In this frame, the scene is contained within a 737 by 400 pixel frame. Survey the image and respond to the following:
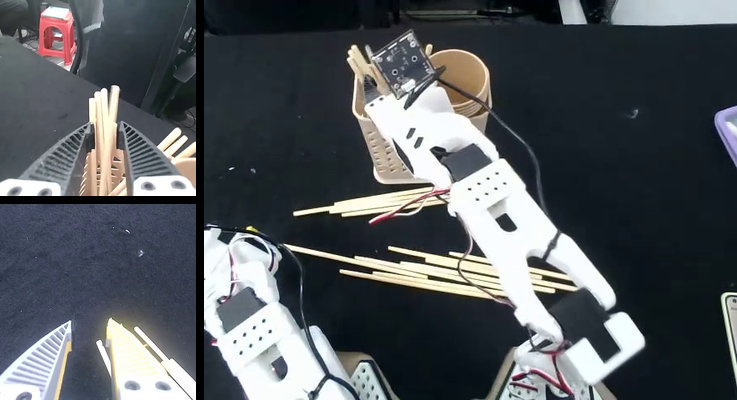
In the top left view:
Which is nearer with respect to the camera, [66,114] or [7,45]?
[66,114]

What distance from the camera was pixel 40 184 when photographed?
75 mm

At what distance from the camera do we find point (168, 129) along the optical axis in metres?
0.359

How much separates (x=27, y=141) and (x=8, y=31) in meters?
1.604

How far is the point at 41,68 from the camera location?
46.2cm

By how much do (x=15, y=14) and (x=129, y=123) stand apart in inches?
63.81

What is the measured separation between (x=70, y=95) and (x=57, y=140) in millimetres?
112

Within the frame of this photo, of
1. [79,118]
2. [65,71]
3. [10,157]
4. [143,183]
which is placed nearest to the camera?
[143,183]

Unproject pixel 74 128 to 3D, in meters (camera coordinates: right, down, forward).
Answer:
(-0.044, 0.056, 0.345)

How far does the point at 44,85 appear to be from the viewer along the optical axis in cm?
41.8

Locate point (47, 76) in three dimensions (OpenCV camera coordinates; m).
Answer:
(-0.119, -0.052, 0.444)

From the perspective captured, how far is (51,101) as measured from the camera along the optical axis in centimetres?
38.7

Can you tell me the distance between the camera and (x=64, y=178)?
8.3cm

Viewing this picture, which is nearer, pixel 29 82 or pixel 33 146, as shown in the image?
pixel 33 146

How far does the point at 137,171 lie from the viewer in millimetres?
87

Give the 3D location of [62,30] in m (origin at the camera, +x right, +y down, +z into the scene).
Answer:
(-0.286, -0.547, 1.506)

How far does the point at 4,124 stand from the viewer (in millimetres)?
339

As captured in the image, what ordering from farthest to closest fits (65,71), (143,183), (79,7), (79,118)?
(79,7), (65,71), (79,118), (143,183)

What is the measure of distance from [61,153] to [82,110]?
281mm

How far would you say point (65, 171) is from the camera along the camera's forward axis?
0.286ft

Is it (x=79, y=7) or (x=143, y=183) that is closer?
(x=143, y=183)

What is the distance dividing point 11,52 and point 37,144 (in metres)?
0.298

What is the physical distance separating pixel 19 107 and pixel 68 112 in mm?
94
